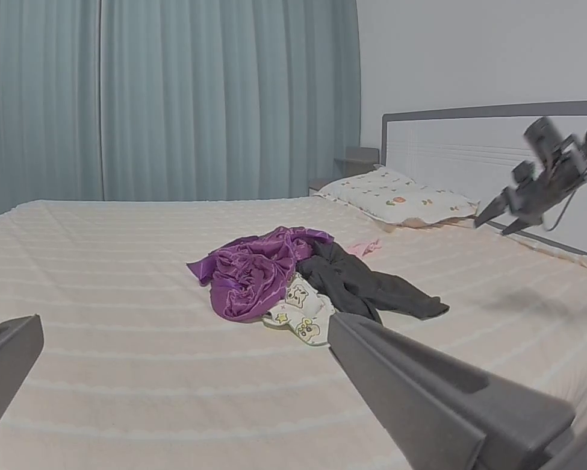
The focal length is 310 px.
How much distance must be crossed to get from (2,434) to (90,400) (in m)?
0.123

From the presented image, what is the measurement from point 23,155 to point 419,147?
7.561 feet

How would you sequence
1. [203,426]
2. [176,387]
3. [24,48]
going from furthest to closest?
[24,48], [176,387], [203,426]

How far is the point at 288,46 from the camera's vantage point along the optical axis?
1785 millimetres

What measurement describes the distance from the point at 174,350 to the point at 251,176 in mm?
1573

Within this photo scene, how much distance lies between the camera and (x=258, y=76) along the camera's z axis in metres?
1.774

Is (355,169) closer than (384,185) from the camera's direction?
No

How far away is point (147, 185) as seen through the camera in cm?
174.2

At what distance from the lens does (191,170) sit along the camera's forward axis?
1.807 m

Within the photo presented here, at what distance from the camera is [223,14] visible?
158.0cm

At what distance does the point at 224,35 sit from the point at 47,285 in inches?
67.68

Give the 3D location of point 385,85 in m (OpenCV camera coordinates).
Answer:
(0.588, -0.839, 1.771)

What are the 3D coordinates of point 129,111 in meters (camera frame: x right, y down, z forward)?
(-0.945, -0.723, 1.565)

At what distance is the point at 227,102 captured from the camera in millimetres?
1756

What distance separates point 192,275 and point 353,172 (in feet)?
5.088

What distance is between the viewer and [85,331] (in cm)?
46.8

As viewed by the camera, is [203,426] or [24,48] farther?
[24,48]

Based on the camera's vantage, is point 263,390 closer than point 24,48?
Yes

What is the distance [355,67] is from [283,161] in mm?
804

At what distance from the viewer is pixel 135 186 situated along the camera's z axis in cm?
172.0

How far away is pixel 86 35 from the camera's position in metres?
1.321

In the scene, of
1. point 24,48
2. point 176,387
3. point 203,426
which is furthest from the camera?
point 24,48

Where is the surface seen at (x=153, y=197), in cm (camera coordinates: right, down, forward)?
(-84.3, -21.5, 177.7)
